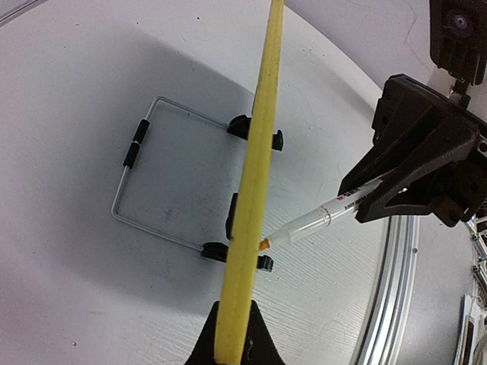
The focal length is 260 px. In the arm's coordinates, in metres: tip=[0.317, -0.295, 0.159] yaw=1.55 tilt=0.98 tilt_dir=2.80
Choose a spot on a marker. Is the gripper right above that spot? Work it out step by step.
Marker: pixel (345, 204)
Where the gripper would land: (168, 299)
Error right in the image ~ 0.043 m
Error up in the image ~ 0.042 m
Image right, in the arm's axes = (cos(yaw), sin(yaw)) = (cos(1.55), sin(1.55)) = (0.021, 1.000)
Image up, in the arm's axes = (-sin(yaw), cos(yaw)) = (-1.000, 0.021)
Move = error right * image right + error up * image up = 0.043 * (0.021, 1.000) + 0.042 * (-1.000, 0.021) = (-0.041, 0.044) m
Target = tip + move = (0.317, -0.295) + (-0.041, 0.044) = (0.276, -0.251) m
Distance to move = sqrt((-0.041)**2 + 0.044**2) = 0.060 m
Lined up (within 0.02 m)? 0.060 >= 0.02, so no
